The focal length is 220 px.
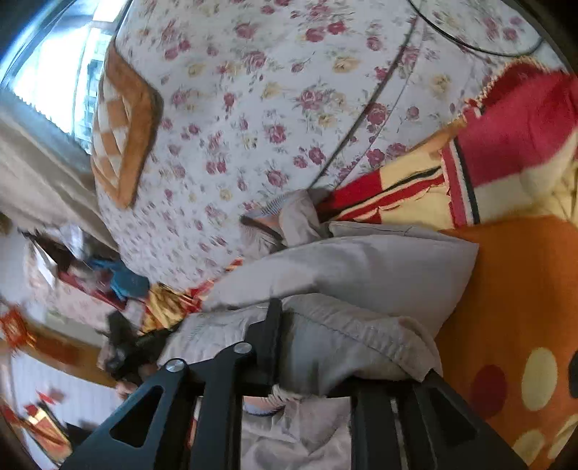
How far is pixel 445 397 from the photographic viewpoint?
0.047 metres

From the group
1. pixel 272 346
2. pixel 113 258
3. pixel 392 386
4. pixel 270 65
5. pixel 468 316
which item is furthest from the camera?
pixel 113 258

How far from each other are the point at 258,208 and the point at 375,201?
172 mm

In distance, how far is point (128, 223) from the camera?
1.874 ft

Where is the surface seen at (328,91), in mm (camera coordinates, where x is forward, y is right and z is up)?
(192, 37, 166)

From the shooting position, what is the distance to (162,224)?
1.646 ft

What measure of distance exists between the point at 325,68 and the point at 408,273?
0.714 feet

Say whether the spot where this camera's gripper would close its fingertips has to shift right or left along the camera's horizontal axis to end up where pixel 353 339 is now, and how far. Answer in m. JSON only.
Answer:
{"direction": "right", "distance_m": 0.023}

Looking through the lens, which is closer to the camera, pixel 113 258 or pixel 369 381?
pixel 369 381

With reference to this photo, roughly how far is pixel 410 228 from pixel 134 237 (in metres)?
0.802

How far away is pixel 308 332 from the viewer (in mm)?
93

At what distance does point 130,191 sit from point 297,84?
473mm

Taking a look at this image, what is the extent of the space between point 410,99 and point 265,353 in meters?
0.245

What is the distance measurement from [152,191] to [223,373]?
0.505 metres

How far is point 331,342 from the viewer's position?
3.29 inches

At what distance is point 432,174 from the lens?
172 millimetres

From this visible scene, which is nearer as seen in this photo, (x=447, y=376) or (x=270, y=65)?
(x=447, y=376)

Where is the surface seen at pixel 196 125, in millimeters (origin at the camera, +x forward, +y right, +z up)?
(303, -159, 201)

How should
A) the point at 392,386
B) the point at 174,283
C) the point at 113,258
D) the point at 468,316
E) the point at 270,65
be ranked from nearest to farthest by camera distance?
the point at 392,386 < the point at 468,316 < the point at 270,65 < the point at 174,283 < the point at 113,258

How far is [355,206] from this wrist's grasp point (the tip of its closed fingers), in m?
0.157

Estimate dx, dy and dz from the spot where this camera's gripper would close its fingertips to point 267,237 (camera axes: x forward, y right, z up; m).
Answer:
(0.184, -0.037, 0.051)

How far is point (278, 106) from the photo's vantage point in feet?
0.748

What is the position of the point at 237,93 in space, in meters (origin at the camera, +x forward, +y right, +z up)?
(0.248, -0.078, 0.214)

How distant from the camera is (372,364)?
6.7 centimetres

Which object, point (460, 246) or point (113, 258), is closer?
point (460, 246)

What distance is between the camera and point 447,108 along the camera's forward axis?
0.503 feet

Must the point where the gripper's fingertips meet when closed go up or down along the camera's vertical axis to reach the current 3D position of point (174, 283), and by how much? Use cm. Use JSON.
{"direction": "down", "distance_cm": 8.8}
